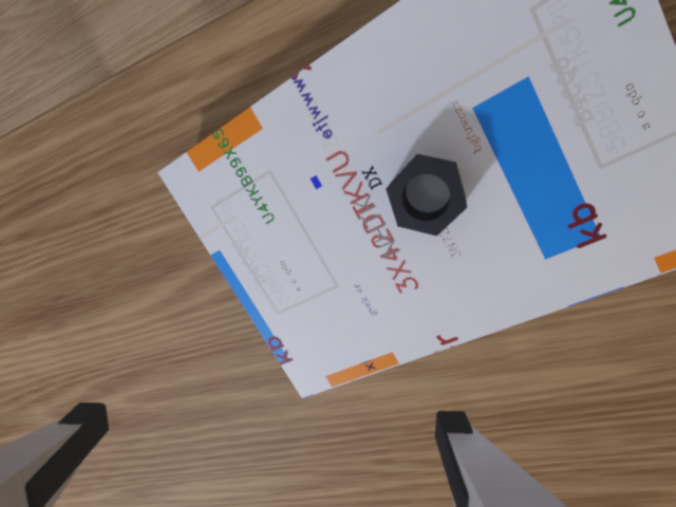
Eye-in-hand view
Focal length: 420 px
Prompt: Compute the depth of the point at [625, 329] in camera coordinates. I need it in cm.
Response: The camera is 18.3 cm from the point at [625, 329].

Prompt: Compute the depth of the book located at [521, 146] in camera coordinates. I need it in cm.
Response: The camera is 15.0 cm from the book located at [521, 146].

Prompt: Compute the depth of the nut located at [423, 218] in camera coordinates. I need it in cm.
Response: The camera is 15.8 cm from the nut located at [423, 218].

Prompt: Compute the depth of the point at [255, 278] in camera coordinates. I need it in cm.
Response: The camera is 19.7 cm from the point at [255, 278].

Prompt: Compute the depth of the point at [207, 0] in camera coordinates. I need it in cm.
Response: The camera is 107.2 cm from the point at [207, 0].

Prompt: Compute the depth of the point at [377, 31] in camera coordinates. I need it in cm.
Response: The camera is 15.0 cm from the point at [377, 31].

